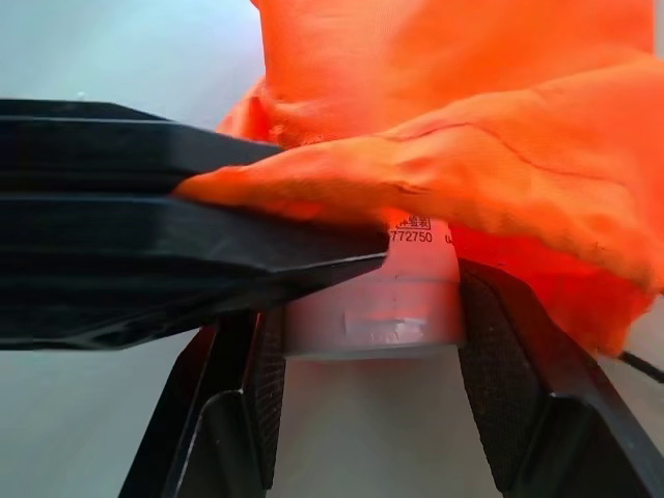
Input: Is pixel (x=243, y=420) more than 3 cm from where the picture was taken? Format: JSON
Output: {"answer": true}
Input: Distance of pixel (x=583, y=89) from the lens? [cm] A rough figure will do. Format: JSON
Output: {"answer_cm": 7}
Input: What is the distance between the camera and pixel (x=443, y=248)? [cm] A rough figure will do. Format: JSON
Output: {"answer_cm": 8}
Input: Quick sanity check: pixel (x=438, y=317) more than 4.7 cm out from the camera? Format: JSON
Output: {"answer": true}
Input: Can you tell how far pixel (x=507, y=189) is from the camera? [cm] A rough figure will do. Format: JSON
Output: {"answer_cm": 6}
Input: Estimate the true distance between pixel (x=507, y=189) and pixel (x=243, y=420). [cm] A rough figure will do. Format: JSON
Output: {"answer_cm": 5}
